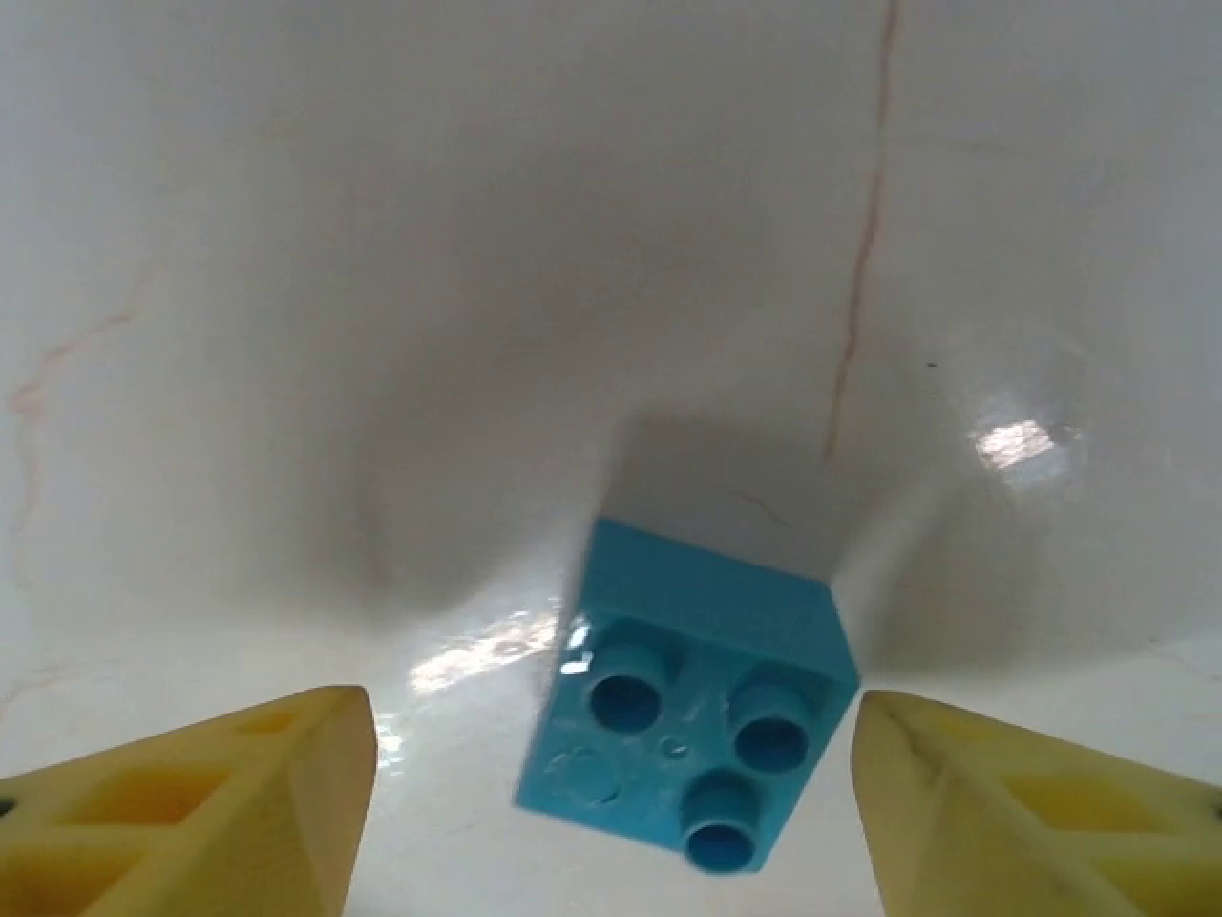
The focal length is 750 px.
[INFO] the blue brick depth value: 7.9cm
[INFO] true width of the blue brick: 3.0cm
